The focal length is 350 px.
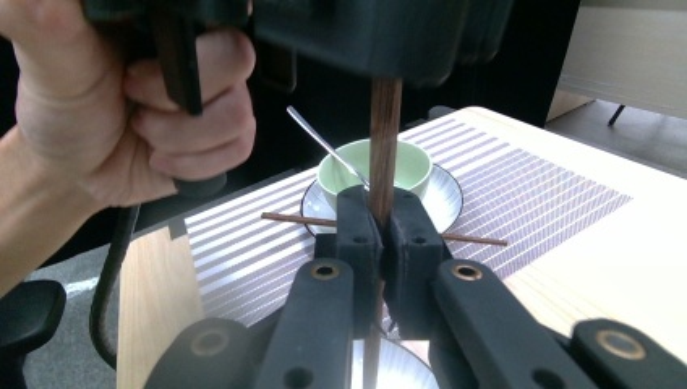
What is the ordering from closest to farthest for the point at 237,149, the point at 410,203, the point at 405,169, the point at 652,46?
the point at 410,203
the point at 237,149
the point at 405,169
the point at 652,46

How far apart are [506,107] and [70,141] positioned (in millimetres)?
1602

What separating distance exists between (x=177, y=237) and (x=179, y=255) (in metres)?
0.035

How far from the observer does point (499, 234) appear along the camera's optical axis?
14.45 inches

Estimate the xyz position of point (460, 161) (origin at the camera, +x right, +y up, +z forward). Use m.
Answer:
(0.164, 0.044, 0.488)

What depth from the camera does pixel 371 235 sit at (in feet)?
0.276

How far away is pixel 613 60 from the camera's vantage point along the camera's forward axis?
1367 millimetres

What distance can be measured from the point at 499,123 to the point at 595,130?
1540 millimetres

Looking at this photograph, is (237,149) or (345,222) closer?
(345,222)

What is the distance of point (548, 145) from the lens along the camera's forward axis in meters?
0.490

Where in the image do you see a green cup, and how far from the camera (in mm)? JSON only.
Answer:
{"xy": [412, 167], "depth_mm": 396}

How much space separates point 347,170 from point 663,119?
2.047 meters

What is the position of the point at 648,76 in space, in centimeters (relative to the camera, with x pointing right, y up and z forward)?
(112.8, 42.7, 128.8)

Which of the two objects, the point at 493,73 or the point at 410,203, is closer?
the point at 410,203

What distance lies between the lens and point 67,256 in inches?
51.74

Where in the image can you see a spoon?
[324,146]

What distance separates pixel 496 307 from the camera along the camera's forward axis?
61 mm

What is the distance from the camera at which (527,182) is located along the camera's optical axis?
0.429 metres

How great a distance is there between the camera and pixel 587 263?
0.321 m
